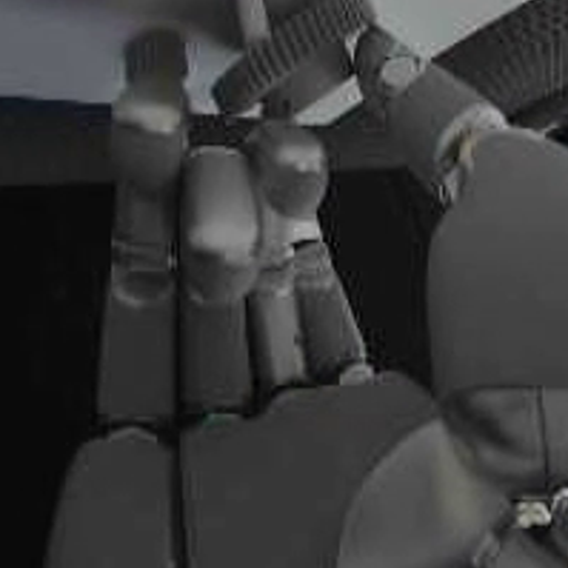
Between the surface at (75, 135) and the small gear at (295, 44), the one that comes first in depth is the small gear at (295, 44).
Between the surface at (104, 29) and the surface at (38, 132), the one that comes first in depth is the surface at (104, 29).
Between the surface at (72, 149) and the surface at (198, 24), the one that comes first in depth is the surface at (198, 24).
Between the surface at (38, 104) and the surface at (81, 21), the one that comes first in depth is the surface at (81, 21).
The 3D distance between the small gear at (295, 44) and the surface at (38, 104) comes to 109 mm.
